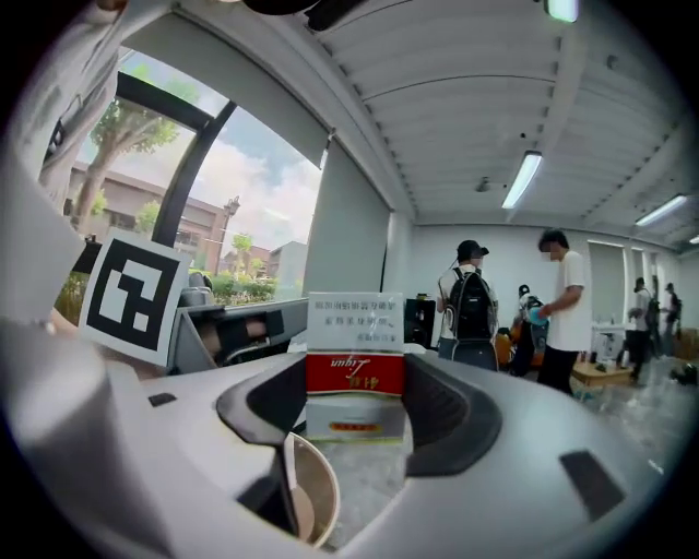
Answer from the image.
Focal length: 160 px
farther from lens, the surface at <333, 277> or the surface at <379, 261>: the surface at <379, 261>
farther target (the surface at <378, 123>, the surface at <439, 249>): the surface at <439, 249>
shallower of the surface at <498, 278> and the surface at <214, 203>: the surface at <214, 203>
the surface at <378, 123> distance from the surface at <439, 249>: 272cm
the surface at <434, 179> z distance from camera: 225cm
